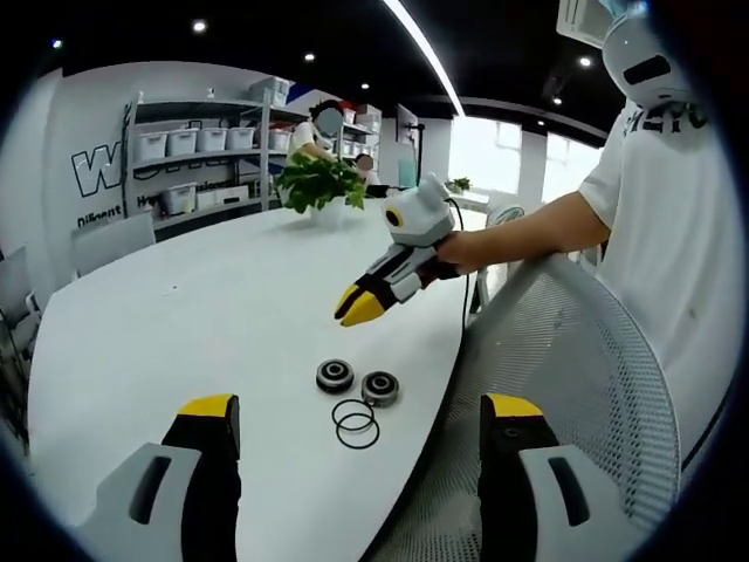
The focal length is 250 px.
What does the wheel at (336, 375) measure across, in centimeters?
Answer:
4.3 centimeters.
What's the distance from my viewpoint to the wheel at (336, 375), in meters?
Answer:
0.267 meters.
